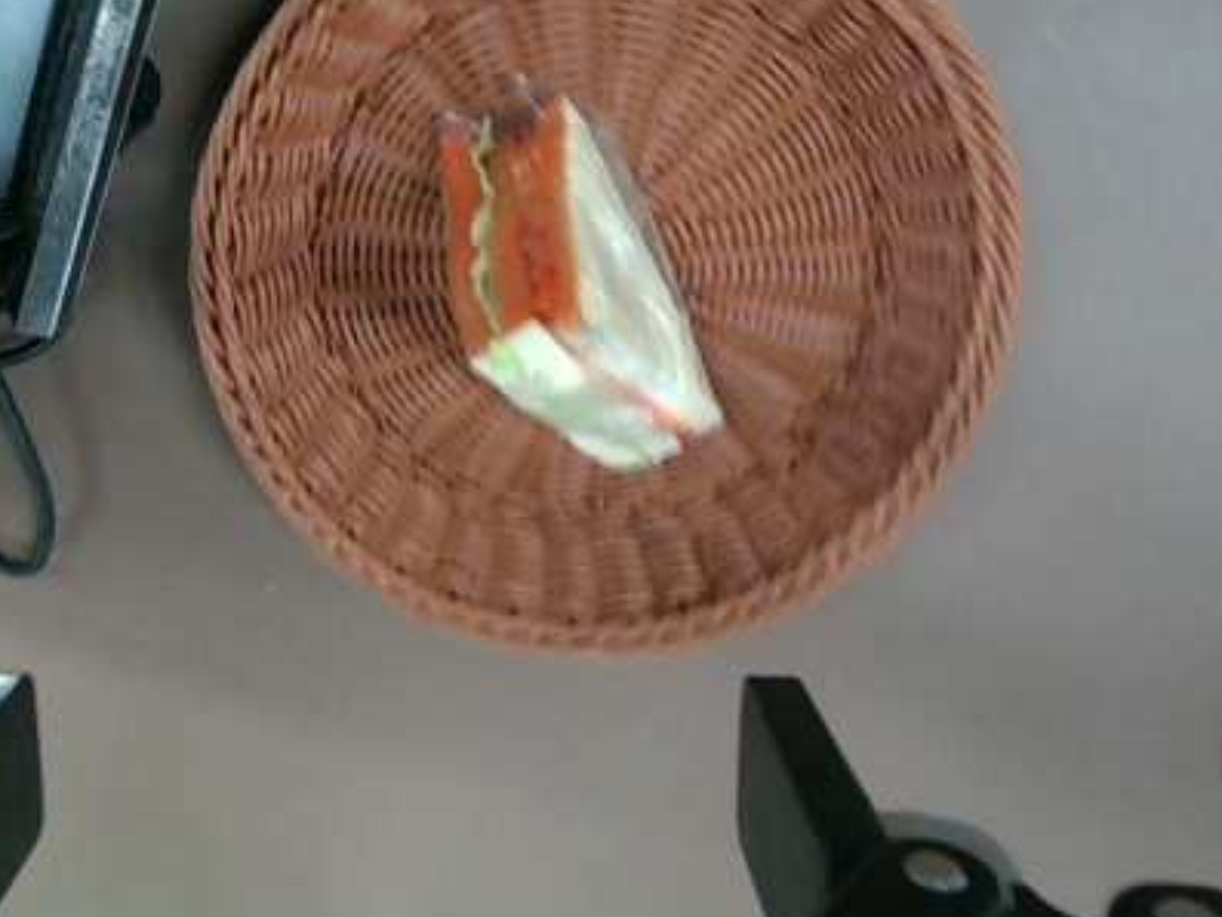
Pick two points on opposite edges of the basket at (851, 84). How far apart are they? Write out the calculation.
Physical size ≈ 28.9 cm
Edge pixels: (192, 252), (1020, 252)
Size in pixels = 1020 − 192 = 828 px
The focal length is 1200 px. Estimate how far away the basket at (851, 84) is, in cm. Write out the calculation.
Distance = focal length × physical size / size in pixels = 1200 × 28.9 / 828 = 41.9 cm
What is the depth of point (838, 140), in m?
0.447
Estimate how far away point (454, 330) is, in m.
0.469
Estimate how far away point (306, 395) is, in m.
0.461
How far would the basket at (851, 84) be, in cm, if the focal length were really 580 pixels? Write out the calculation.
Distance = focal length × physical size / size in pixels = 580 × 28.9 / 828 = 20.2 cm
